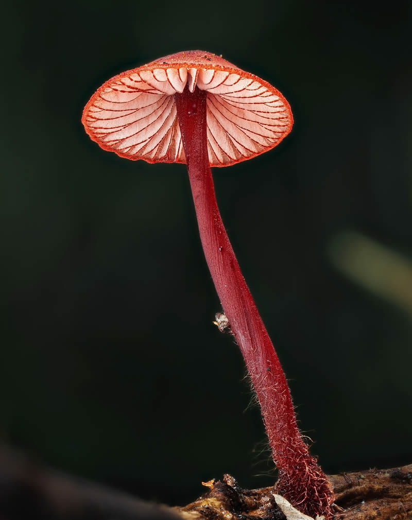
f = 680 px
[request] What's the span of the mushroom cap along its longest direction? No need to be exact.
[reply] 13 millimetres
